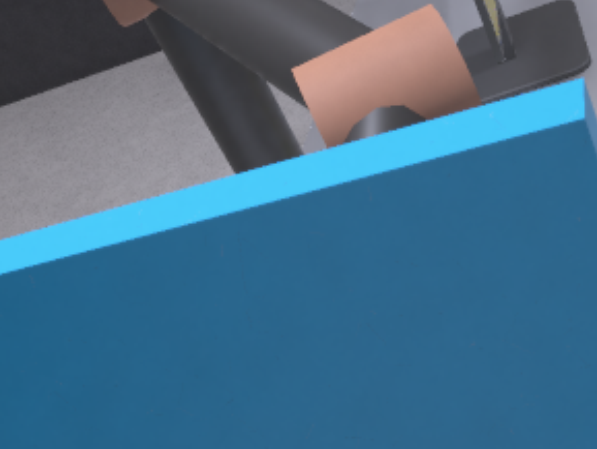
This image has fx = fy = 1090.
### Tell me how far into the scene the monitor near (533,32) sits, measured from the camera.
Depth: 56.0 inches.

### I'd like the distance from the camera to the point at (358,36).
I'd say 25.4 inches.

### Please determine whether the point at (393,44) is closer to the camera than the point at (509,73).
Yes.

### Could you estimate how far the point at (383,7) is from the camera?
The camera is 68.9 inches from the point at (383,7).

